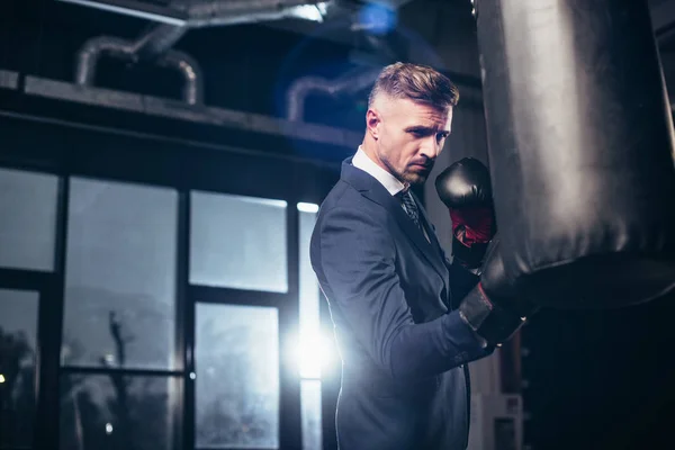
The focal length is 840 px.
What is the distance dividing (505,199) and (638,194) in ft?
0.69

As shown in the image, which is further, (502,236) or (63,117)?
(63,117)

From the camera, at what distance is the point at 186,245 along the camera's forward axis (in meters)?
5.24

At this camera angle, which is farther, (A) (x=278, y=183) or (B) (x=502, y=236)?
(A) (x=278, y=183)

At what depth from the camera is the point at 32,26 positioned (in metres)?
5.10

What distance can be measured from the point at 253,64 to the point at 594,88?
15.5 ft

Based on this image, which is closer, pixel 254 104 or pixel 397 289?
pixel 397 289

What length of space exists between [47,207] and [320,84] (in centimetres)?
197

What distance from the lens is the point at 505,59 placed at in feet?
4.64

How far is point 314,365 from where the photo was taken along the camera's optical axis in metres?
5.58

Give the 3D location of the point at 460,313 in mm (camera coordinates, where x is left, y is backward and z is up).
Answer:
(-205, -1391, -147)

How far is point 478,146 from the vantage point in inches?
241

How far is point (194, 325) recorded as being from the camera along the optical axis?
17.1ft

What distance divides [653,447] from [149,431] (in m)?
3.26

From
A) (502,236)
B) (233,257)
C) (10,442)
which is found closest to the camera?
(502,236)

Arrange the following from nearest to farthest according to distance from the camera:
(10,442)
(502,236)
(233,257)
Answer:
(502,236) → (10,442) → (233,257)

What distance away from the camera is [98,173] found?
16.8 ft

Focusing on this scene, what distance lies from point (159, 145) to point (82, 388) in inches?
63.1

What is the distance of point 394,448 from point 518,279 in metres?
0.43

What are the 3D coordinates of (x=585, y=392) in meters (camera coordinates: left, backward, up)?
(-1.73, -5.83, -1.16)

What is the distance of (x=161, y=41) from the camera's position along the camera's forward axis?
4941mm

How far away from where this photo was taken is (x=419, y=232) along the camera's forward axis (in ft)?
5.33

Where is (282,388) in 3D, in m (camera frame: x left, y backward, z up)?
(0.35, -5.39, -1.05)
